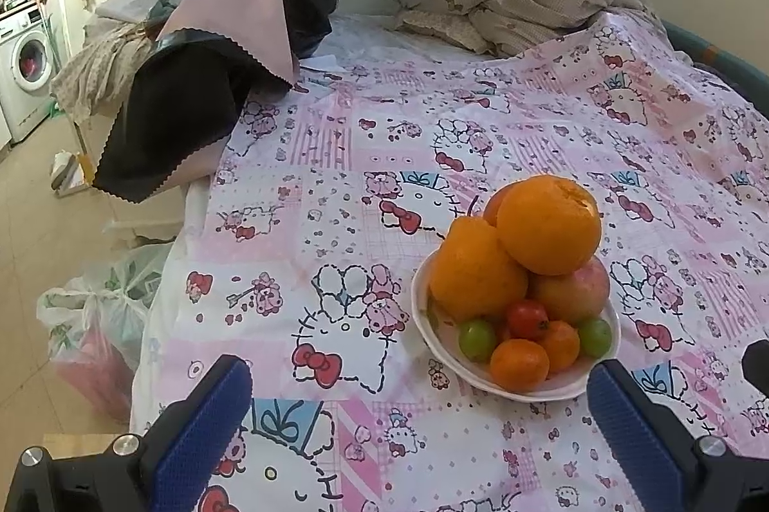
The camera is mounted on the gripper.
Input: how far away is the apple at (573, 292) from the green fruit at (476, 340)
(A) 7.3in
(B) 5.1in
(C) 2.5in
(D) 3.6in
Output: (D) 3.6in
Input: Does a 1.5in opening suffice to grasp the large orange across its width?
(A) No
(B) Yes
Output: (A) No
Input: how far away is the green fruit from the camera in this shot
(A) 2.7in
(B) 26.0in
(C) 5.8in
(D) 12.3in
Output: (D) 12.3in
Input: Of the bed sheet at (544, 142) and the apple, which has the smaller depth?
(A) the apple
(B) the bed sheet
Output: (A) the apple
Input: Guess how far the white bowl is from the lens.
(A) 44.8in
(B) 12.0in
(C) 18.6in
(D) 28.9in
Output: (B) 12.0in
